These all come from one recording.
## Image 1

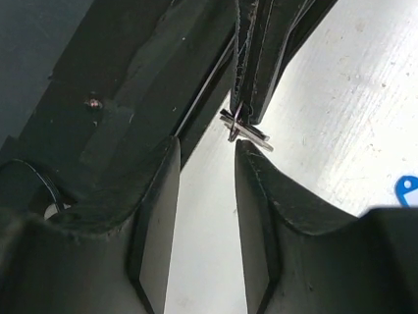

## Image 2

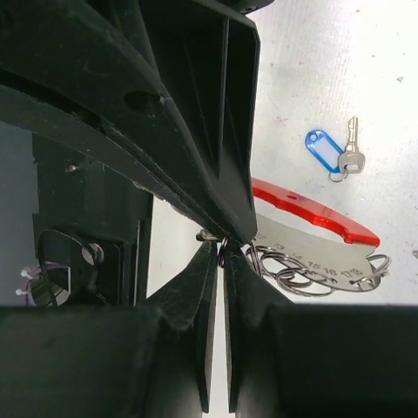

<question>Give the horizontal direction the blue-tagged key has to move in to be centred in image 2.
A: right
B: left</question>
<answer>B</answer>
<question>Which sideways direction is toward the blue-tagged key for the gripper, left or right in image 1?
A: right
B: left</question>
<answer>A</answer>
